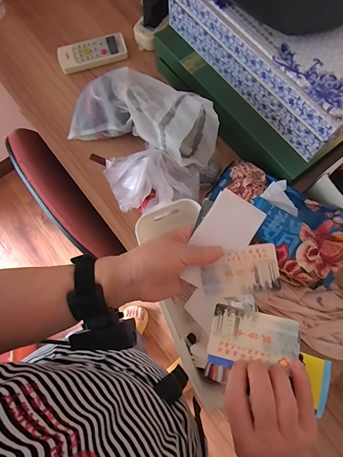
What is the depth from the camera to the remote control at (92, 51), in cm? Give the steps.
Edges: (58, 62), (126, 45)
True size across the view ≈ 13.9 cm
Size in the image = sqrt((126 - 58)^2 + (62 - 45)^2) = 70 px
Focal length ≈ 300 px
Depth = focal length * true size / size in the image = 300 * 13.9 / 70 = 59.6 cm
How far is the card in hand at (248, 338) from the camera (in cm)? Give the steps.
Edges: (210, 332), (300, 350)
True size across the view ≈ 9.4 cm
Size in the image = sqrt((300 - 210)^2 + (350 - 332)^2) = 92 px
Depth = focal length * true size / size in the image = 300 * 9.4 / 92 = 30.7 cm
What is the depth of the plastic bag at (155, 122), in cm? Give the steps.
Edges: (67, 137), (217, 137)
True size across the view ≈ 23.4 cm
Size in the image = 217 - 67 = 150 px
Depth = focal length * true size / size in the image = 300 * 23.4 / 150 = 46.8 cm
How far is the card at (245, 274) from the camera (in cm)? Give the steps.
Edges: (201, 279), (278, 265)
True size across the view ≈ 8.9 cm
Size in the image = sqrt((278 - 201)^2 + (279 - 265)^2) = 78 px
Depth = focal length * true size / size in the image = 300 * 8.9 / 78 = 34.2 cm
